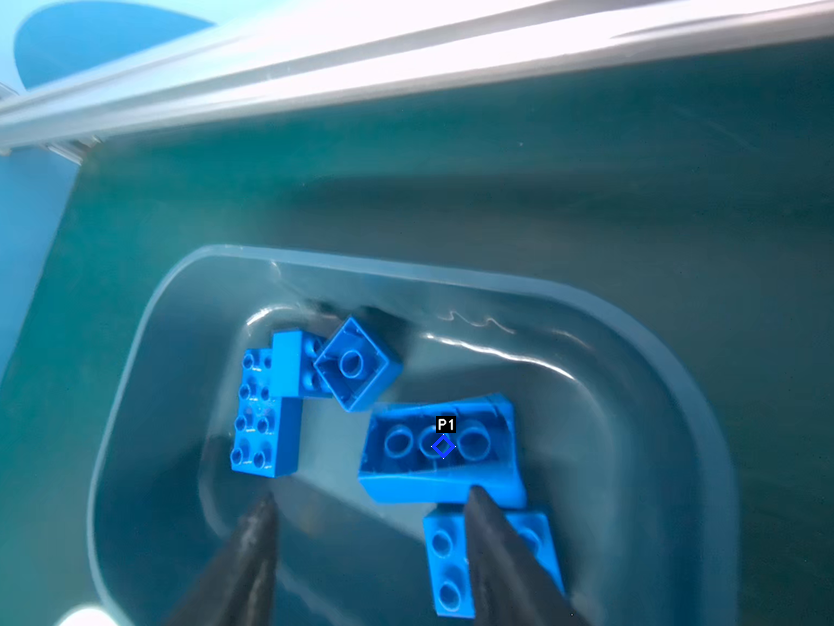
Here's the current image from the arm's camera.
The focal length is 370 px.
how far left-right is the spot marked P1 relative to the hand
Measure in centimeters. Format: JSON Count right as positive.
{"right_cm": 3.5}
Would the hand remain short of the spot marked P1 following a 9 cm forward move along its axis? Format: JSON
{"value": false}
